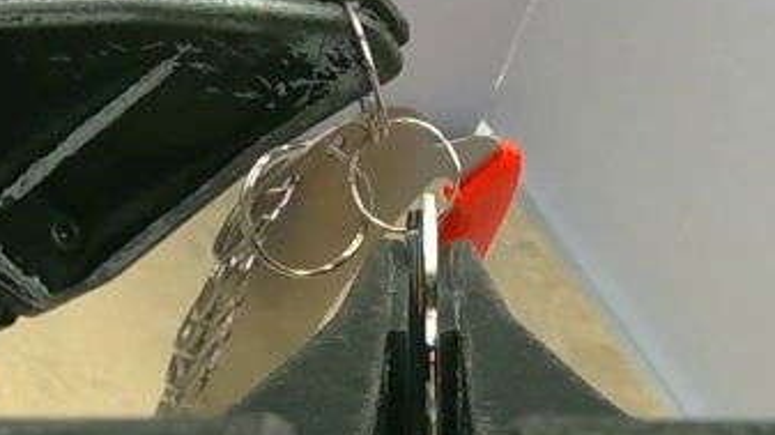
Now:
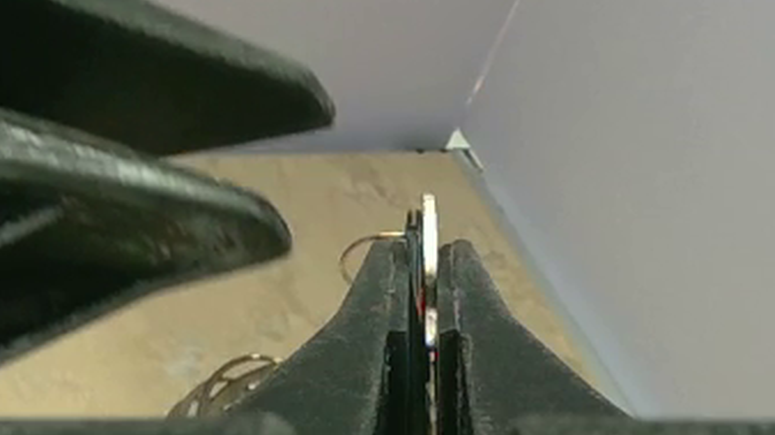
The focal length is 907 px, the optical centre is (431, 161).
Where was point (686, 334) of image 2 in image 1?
[725, 317]
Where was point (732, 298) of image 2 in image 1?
[771, 277]
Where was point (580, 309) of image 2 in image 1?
[614, 296]
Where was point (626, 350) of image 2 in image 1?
[663, 337]
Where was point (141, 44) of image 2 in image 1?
moved
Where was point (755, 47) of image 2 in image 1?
out of view
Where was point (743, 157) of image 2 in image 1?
out of view
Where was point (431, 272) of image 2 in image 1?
on the gripper
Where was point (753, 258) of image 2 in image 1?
out of view
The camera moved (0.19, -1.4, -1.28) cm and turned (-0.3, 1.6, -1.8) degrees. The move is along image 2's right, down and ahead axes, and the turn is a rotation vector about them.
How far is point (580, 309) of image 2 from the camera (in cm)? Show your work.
In image 1: (614, 296)
Lens distortion: small
Without the rotation = (614, 296) rotated by (0.3, -1.6, 1.8) degrees = (583, 296)
Disparity in y = 296 - 309 = -13 px
Pixels from centre = 296 - 161 = 135 px
Depth = (focal length × move down - pixels from centre × move ahead) / disparity = (907 × (-1.4) - 135 × (-1.28)) / (-13) = (-1269.8 - (-172.8)) / (-13) = -1097 / (-13) = 84.4 cm
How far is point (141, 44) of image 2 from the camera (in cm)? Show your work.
In image 1: it moved, so can't triangulate
Estimated depth ≈ 16.2 cm
